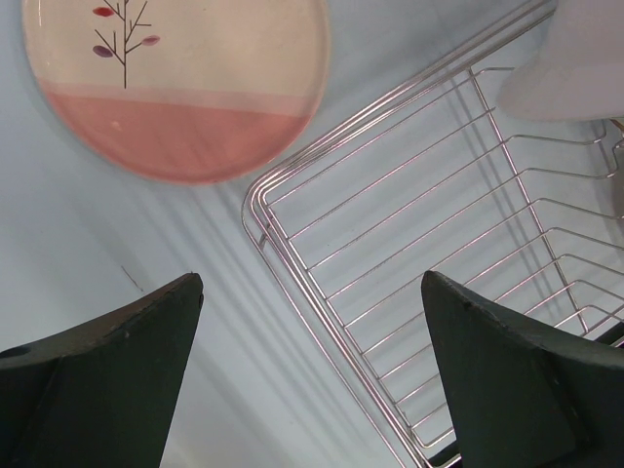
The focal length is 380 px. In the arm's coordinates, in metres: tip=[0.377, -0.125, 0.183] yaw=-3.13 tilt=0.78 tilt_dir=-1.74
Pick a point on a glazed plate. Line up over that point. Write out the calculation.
Glazed plate: pixel (189, 92)
Going straight down, the gripper lands at: (277, 233)
Offset right in the picture ≈ -0.066 m
Offset up in the picture ≈ 0.110 m
Picture right, in the arm's axes = (cos(yaw), sin(yaw)) = (cos(-3.13), sin(-3.13)) = (-1.000, -0.012)
Picture up, in the arm's axes = (-sin(yaw), cos(yaw)) = (0.012, -1.000)
Move = offset right * picture right + offset up * picture up = -0.066 * (-1.000, -0.012) + 0.110 * (0.012, -1.000) = (0.067, -0.109) m
Goal = tip + move = (0.377, -0.125) + (0.067, -0.109) = (0.444, -0.234) m
Distance to move = sqrt(0.067^2 + (-0.109)^2) = 0.128 m
Lined up already (within 0.02 m)? 0.128 >= 0.02, so no
